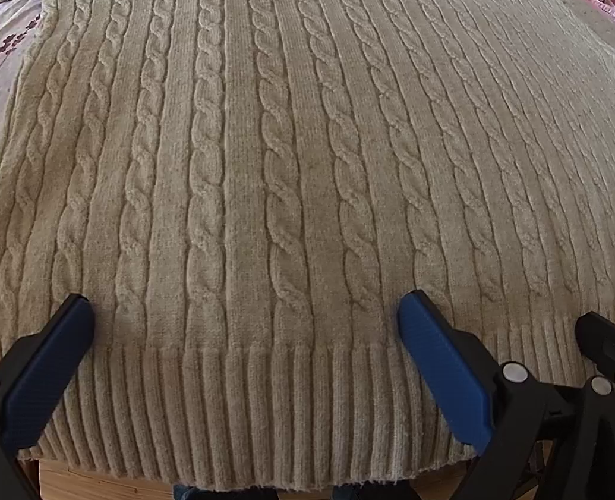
[request] I want to know how far point <162, 166> is from point <416, 82>. Use cm. Format: JSON
[reply] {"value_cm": 12.5}
[request] How far from point <451, 144> is point <260, 97>? Use cm. Format: JSON
[reply] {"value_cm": 8.6}
[request] For my depth test, please say which of point <451, 144> and point <225, 270> is the farther object. Format: JSON
[reply] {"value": "point <451, 144>"}
[request] For point <162, 166> and point <416, 82>, which is farther from the camera? Format: JSON
[reply] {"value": "point <416, 82>"}
